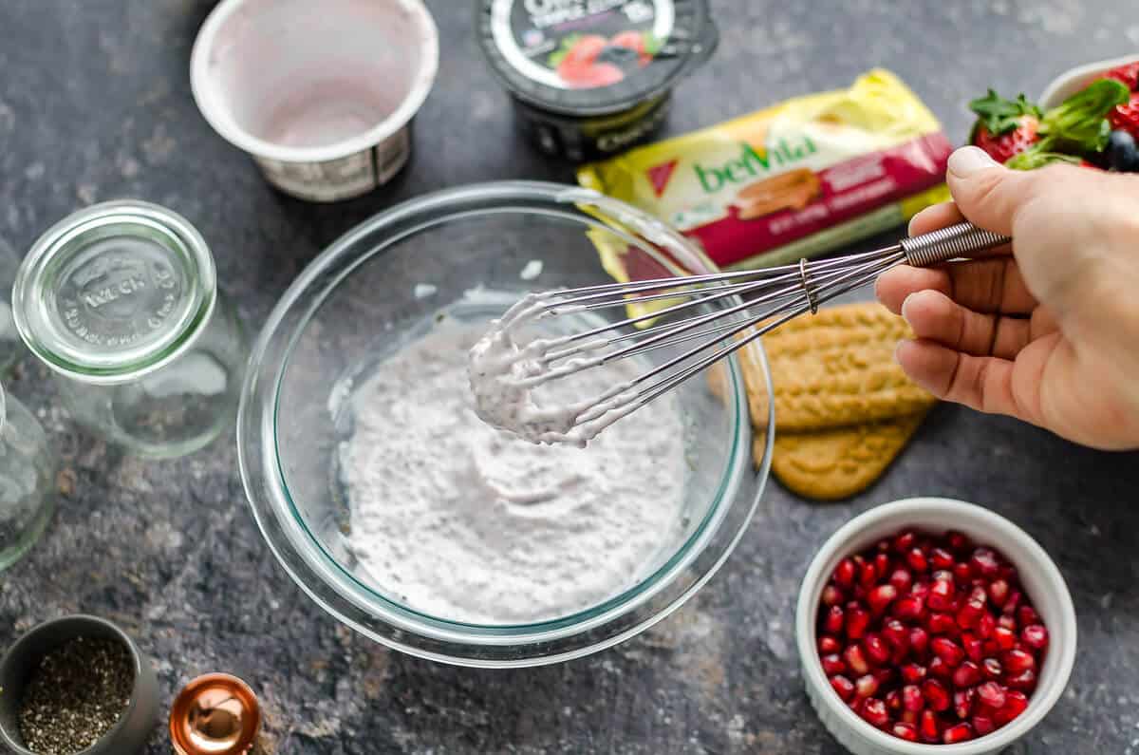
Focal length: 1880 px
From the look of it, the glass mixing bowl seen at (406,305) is 78 centimeters from the camera.
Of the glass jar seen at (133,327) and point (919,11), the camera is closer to the glass jar seen at (133,327).
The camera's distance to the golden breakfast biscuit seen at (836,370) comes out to 76 centimeters.
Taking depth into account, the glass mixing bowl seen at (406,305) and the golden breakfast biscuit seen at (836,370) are 18 centimeters apart.
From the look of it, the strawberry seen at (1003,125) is 73 centimeters from the camera.
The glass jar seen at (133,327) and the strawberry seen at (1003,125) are 34 centimeters apart.
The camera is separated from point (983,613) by 71 centimeters.
